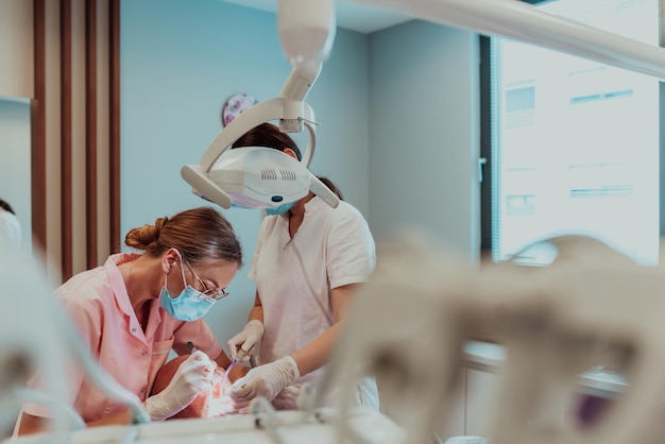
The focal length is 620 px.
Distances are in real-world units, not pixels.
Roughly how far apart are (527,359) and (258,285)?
1842mm

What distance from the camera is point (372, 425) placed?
0.55m

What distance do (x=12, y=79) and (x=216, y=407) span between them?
207 cm

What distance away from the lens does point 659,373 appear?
0.72ft

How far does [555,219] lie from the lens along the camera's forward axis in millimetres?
3324

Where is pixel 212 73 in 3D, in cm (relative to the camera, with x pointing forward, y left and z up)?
(360, 70, 86)

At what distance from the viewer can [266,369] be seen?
5.55 feet

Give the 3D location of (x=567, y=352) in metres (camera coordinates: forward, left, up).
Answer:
(0.23, -0.09, -0.05)

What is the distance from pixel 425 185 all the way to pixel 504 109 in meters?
0.67

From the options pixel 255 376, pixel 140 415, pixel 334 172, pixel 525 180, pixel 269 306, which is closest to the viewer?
pixel 140 415

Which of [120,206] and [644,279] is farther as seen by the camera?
[120,206]

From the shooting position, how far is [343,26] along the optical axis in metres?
4.18

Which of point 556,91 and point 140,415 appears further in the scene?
point 556,91

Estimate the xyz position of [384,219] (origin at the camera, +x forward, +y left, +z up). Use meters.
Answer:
(4.25, -0.35, 0.02)

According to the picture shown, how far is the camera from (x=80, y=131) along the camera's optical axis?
10.2 ft

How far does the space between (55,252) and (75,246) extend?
0.33 ft

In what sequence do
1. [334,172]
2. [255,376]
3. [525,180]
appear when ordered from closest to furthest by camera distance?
1. [255,376]
2. [525,180]
3. [334,172]

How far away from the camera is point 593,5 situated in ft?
10.5

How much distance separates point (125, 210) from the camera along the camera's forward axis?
324 cm

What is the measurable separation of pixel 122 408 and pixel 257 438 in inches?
25.7

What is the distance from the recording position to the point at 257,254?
2129 millimetres

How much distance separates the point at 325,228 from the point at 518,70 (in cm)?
213
